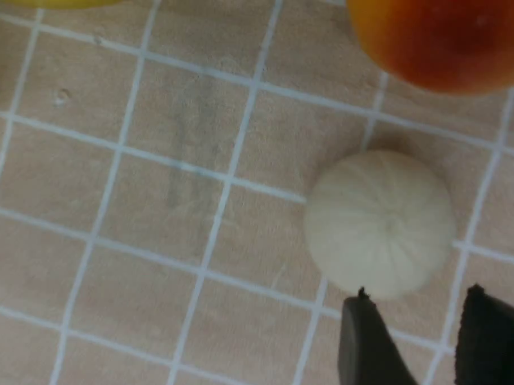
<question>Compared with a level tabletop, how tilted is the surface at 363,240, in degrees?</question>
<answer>36 deg.</answer>
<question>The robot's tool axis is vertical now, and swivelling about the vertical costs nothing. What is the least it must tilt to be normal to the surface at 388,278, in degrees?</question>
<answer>33 deg.</answer>
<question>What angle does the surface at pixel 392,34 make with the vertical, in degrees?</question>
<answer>17 deg.</answer>
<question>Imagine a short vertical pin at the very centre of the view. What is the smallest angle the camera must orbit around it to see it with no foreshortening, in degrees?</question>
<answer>85 deg.</answer>
